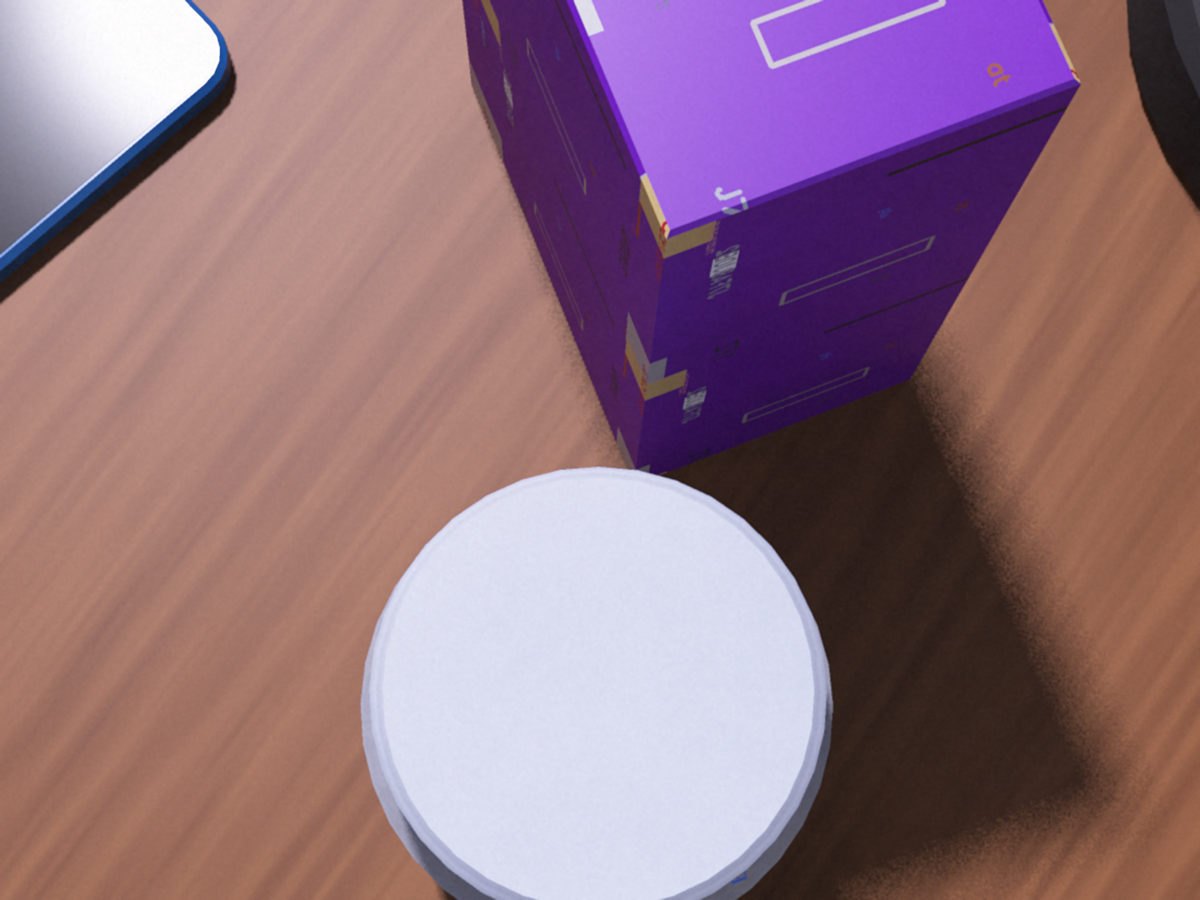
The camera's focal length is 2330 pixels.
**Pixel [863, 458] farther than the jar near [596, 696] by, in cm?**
Roughly 14 centimeters

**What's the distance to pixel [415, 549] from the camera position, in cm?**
Roughly 46 centimeters

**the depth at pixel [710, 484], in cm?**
Roughly 47 centimeters

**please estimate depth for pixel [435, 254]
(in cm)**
Roughly 48 centimeters

